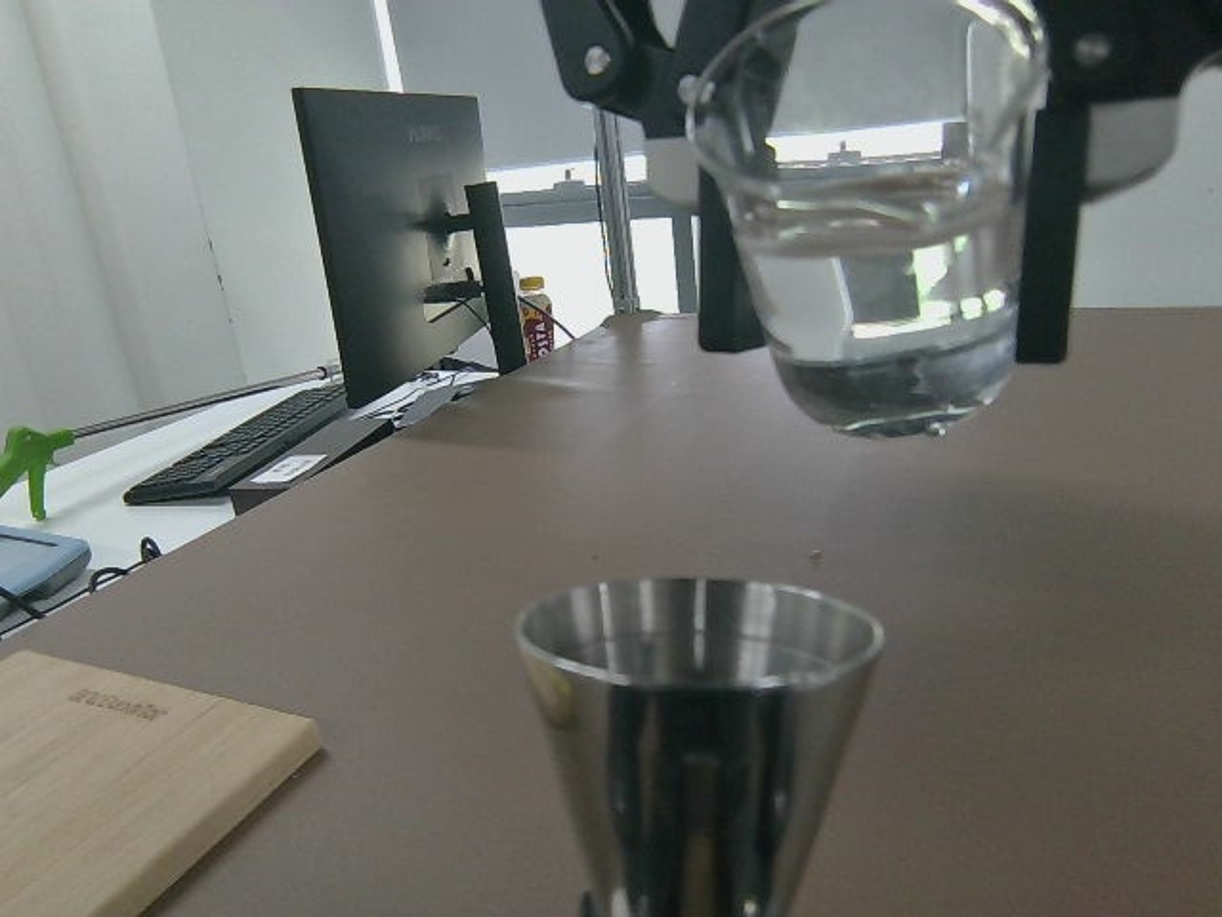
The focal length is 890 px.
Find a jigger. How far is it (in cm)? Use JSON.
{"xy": [697, 702], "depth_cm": 11.6}
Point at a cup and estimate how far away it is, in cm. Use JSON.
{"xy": [860, 128], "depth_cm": 13.2}
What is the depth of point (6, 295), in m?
2.350
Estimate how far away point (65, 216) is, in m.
2.245
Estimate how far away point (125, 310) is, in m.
2.341
